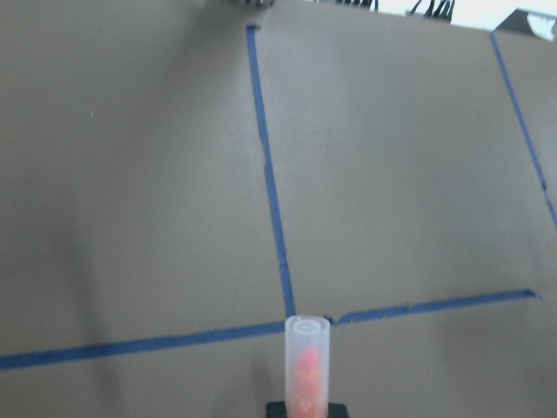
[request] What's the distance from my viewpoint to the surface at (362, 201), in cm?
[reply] That's 45.1 cm.
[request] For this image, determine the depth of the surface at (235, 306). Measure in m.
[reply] Approximately 0.366 m.
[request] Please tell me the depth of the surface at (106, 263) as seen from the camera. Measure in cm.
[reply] It's roughly 34.4 cm from the lens.
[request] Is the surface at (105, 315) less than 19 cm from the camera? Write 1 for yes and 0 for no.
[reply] 0
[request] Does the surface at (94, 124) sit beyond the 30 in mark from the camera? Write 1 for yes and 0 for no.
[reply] 0
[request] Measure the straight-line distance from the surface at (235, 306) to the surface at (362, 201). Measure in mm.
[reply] That's roughly 185 mm.
